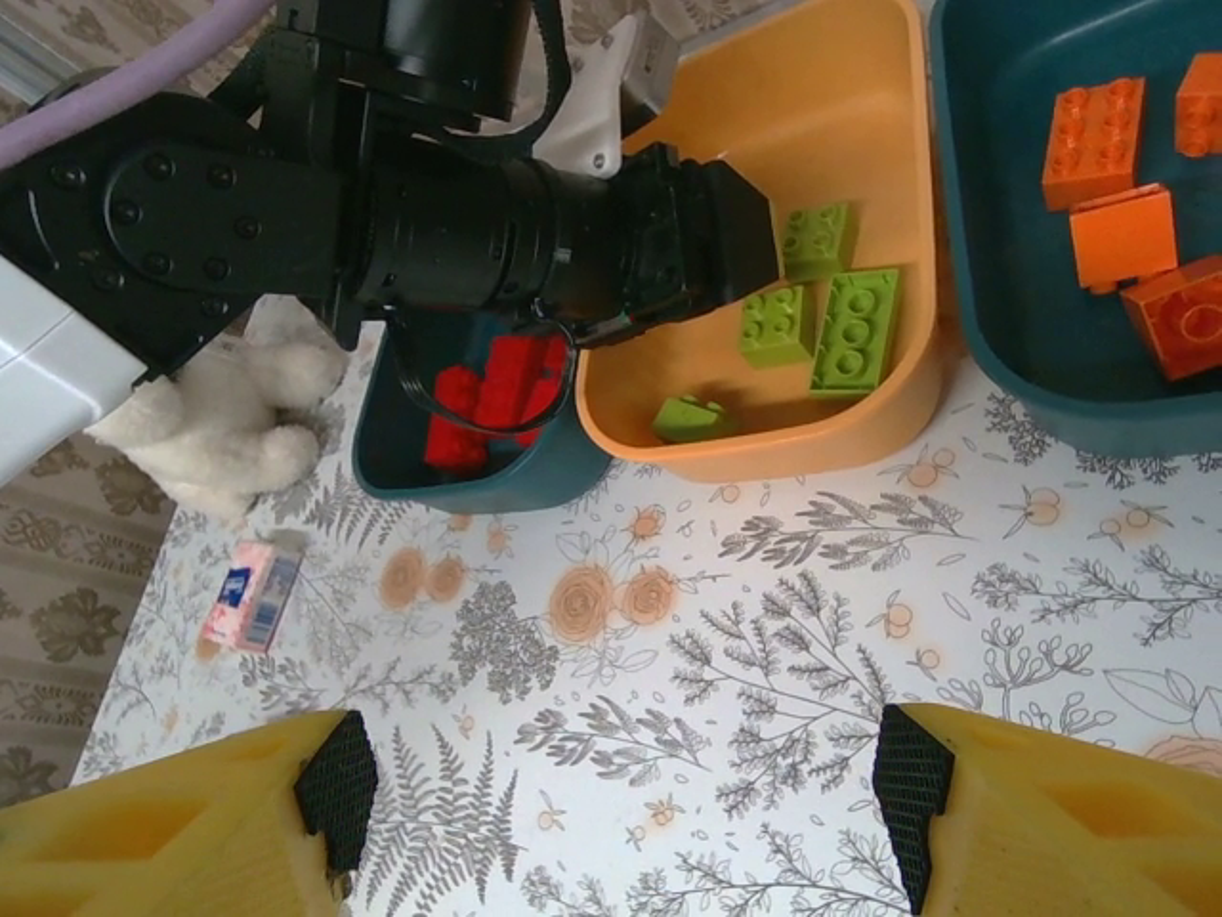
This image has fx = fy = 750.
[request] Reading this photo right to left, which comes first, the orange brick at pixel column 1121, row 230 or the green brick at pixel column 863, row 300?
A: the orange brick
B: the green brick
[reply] A
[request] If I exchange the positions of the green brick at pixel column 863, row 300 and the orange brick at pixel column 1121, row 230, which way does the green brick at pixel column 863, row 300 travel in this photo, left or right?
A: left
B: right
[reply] B
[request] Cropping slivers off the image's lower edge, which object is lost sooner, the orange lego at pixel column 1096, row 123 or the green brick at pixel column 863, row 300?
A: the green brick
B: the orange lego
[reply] A
